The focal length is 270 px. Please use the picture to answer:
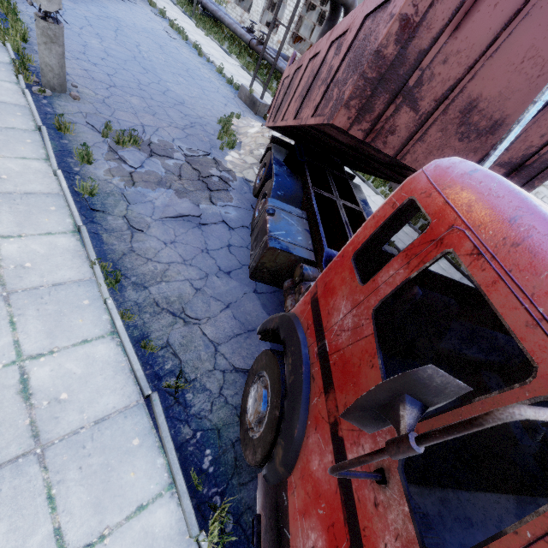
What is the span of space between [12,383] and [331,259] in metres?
4.19

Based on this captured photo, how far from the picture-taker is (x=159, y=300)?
4.38m

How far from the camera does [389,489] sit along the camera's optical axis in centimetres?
135

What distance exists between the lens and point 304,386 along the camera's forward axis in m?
2.23

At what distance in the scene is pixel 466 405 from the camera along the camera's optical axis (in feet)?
3.76

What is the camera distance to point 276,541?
2061 mm

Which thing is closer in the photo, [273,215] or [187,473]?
[187,473]

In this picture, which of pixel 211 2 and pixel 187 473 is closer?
pixel 187 473

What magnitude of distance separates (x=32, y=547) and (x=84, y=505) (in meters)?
0.39

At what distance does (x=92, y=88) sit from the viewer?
774 cm

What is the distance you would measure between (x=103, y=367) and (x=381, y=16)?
16.7ft

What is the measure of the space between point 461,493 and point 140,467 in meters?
3.01

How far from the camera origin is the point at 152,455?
309 cm

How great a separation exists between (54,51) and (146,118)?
7.35 feet

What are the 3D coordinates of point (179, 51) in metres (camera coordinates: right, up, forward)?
(-4.81, 11.30, 13.94)

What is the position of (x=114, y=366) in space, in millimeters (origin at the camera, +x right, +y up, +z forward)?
(-2034, -1183, 3490)

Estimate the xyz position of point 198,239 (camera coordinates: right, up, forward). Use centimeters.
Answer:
(-157, 72, 568)

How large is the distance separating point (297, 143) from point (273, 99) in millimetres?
2101

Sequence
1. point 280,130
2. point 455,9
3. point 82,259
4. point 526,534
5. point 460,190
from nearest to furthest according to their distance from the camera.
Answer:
point 526,534 < point 460,190 < point 455,9 < point 82,259 < point 280,130

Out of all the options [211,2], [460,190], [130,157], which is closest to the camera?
[460,190]

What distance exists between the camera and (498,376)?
2822mm

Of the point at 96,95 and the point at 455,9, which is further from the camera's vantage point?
the point at 96,95

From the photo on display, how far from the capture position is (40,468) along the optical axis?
265 centimetres
